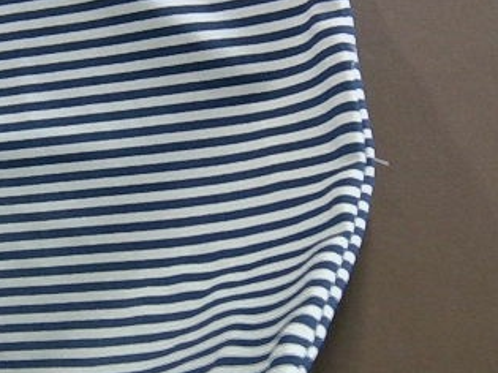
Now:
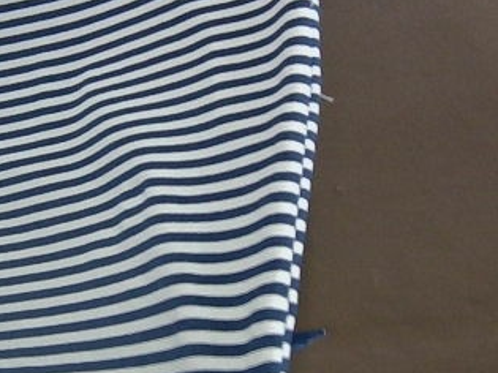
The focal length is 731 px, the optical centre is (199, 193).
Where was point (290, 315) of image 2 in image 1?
moved
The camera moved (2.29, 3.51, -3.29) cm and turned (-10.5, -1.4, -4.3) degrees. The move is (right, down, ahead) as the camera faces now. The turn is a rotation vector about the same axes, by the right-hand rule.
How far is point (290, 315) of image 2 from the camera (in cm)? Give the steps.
In image 1: it moved, so can't triangulate
Depth by eye ≈ 21.2 cm
